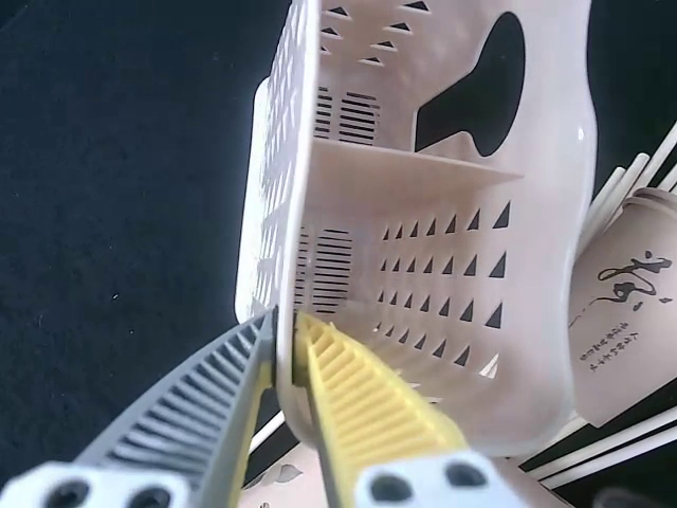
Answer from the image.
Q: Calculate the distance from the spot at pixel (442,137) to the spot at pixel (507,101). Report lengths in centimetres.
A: Around 4.3cm.
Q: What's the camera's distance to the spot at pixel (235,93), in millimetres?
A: That's 311mm.
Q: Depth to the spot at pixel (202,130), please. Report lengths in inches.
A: Looks like 12.3in.
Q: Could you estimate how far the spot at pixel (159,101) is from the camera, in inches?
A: That's 12.6in.
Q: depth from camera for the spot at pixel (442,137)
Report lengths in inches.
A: Approximately 10.9in.
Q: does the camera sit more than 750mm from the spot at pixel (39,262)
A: Nope.
